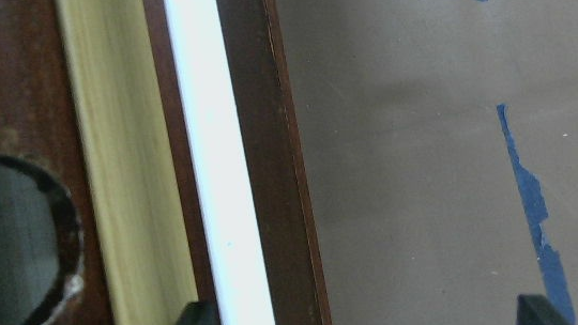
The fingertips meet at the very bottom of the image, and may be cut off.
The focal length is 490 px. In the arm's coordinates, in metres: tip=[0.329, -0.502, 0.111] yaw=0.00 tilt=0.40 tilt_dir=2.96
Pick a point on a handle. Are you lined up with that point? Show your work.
Handle: at (211, 164)
Where the gripper would land: (431, 235)
Error right in the image ~ -0.020 m
Error up in the image ~ 0.053 m
Image right, in the arm's axes = (cos(yaw), sin(yaw)) = (cos(0.00), sin(0.00)) = (1.000, 0.000)
Image up, in the arm's axes = (-sin(yaw), cos(yaw)) = (0.000, 1.000)
Move = error right * image right + error up * image up = -0.020 * (1.000, 0.000) + 0.053 * (0.000, 1.000) = (-0.020, 0.053) m
Goal = tip + move = (0.329, -0.502) + (-0.020, 0.053) = (0.309, -0.449) m
Distance to move = sqrt((-0.020)**2 + 0.053**2) = 0.057 m
Lined up (within 0.02 m)? 0.057 >= 0.02, so no
